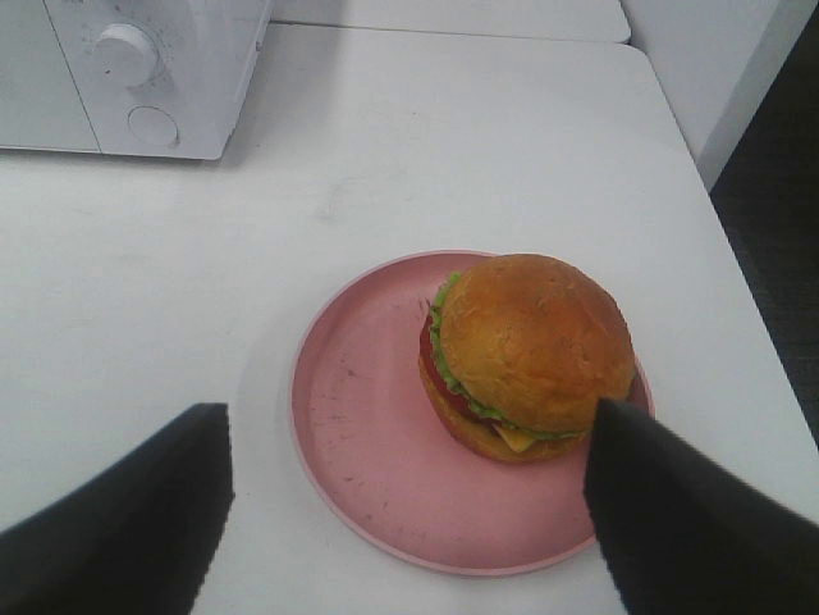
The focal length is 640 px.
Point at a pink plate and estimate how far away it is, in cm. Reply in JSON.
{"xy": [365, 437], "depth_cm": 37.8}
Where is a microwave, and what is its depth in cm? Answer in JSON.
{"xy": [135, 71], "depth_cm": 43.0}
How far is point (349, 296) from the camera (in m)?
0.42
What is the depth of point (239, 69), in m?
0.54
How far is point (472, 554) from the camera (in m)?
0.34
